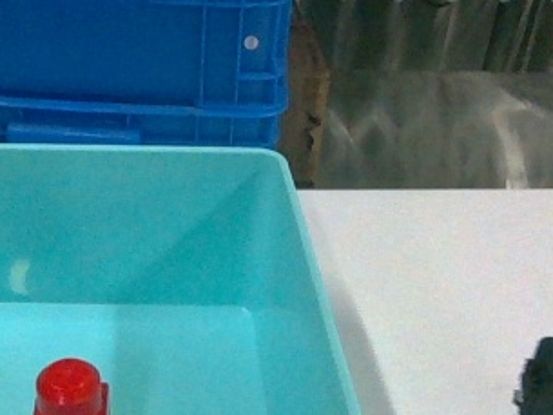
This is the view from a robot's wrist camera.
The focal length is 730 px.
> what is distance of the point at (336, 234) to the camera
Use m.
0.50 m.
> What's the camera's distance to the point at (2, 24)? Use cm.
51 cm.
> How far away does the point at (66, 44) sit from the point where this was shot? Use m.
0.52 m.
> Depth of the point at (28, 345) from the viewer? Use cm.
38 cm.
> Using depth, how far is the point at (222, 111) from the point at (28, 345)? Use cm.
24 cm.
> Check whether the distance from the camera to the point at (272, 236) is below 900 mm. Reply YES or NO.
YES.
